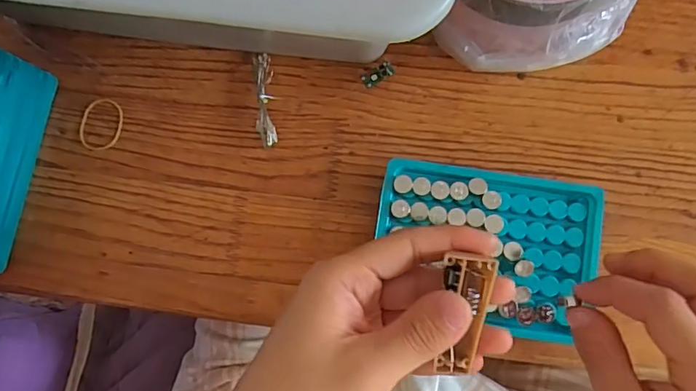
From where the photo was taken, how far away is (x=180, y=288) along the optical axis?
324 mm

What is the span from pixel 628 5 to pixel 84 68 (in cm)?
34.8

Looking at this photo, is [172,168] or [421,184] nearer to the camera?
[421,184]

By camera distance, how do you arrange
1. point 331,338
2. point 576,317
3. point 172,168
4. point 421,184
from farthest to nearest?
1. point 172,168
2. point 421,184
3. point 576,317
4. point 331,338

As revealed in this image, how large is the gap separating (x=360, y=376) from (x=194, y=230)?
18.5 centimetres

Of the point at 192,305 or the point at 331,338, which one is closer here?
the point at 331,338

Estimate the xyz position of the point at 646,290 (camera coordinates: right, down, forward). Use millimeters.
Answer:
(119, 38, 194)

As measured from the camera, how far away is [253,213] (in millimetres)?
327

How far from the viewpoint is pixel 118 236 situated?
12.90 inches

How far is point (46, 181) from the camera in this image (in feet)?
1.10

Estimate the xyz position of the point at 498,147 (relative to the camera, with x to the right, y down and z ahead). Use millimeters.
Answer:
(98, -31, 321)

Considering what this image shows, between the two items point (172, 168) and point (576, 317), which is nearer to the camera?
point (576, 317)

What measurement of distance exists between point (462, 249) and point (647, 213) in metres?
0.18

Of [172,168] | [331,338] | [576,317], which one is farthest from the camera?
[172,168]

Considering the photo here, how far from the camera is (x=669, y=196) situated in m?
0.31

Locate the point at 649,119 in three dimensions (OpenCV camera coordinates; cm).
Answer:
(19.7, -5.0, 31.7)

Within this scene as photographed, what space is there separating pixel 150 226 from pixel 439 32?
223mm

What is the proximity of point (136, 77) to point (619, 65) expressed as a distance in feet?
1.05

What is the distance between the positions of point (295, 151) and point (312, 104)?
0.03 metres

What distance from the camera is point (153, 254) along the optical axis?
329 millimetres

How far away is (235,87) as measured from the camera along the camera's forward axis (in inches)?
13.31

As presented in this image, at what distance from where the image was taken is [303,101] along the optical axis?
330 millimetres

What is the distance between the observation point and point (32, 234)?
1.090 feet
